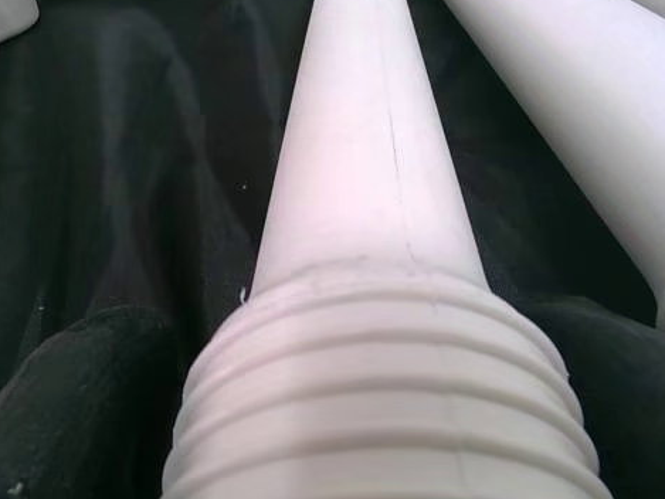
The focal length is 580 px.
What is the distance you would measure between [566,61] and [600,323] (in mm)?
78

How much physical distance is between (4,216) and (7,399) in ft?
0.325

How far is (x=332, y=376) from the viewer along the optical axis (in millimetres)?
60

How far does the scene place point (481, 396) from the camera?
61 millimetres

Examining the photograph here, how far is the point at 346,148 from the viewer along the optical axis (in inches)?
3.68

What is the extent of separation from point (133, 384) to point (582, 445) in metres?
0.053

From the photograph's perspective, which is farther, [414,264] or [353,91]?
[353,91]

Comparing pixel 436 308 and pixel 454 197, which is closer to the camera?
pixel 436 308

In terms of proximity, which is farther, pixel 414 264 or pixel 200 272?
pixel 200 272

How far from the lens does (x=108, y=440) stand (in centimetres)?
6.2

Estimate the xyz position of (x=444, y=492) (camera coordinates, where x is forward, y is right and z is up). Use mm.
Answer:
(55, 11, -24)

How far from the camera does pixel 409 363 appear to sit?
61mm

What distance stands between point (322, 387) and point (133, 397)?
0.086 feet

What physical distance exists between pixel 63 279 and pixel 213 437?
0.272 feet

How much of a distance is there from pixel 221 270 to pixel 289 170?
3.3cm

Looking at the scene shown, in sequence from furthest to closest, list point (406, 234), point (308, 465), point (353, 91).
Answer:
point (353, 91)
point (406, 234)
point (308, 465)

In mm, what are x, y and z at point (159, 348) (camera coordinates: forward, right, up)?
(79, -24, -14)

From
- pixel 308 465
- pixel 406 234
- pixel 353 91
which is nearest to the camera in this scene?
pixel 308 465

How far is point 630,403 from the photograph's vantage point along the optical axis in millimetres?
69

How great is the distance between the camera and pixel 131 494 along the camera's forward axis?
63mm

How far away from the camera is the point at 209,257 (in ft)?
0.400

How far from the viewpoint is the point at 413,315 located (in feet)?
0.208

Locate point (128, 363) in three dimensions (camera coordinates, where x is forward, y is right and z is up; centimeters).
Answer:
(7.1, -2.6, -1.5)
